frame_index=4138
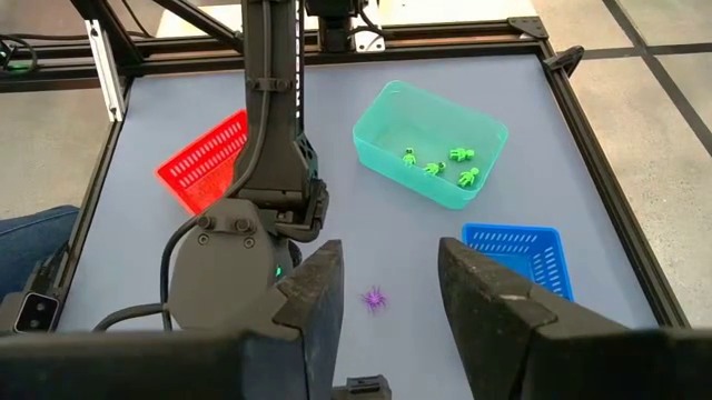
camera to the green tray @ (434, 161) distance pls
54.1 cm
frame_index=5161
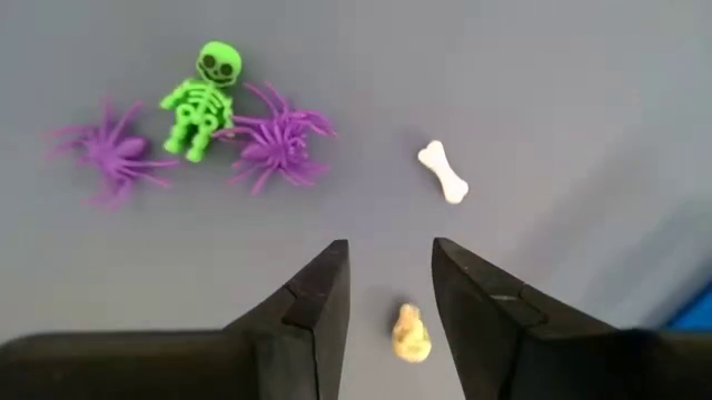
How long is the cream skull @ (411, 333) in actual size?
2.4 cm
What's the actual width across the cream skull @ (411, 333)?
1.5 cm
